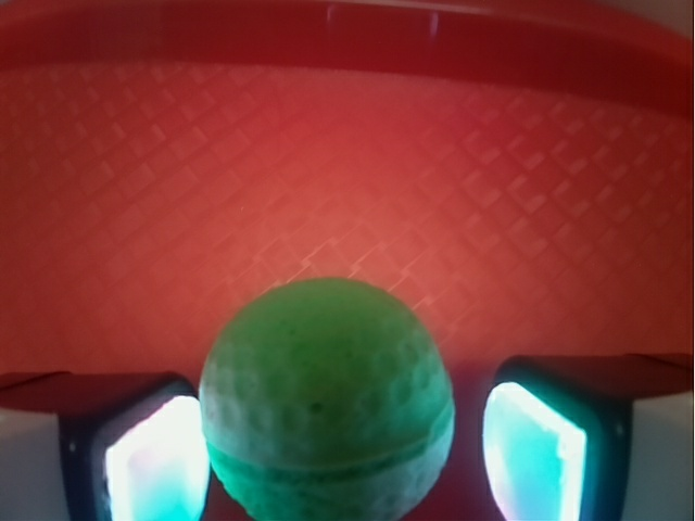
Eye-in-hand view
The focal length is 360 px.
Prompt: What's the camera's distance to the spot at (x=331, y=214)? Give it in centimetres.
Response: Maybe 8.9 cm.

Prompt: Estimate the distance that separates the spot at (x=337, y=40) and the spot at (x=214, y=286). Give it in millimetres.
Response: About 72 mm, straight-line.

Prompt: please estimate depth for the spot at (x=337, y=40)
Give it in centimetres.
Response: Close to 9.3 cm.

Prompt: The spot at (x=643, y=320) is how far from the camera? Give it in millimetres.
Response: 87 mm.

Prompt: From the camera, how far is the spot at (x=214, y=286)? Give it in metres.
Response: Roughly 0.085 m.

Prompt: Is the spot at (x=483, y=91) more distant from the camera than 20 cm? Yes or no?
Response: no

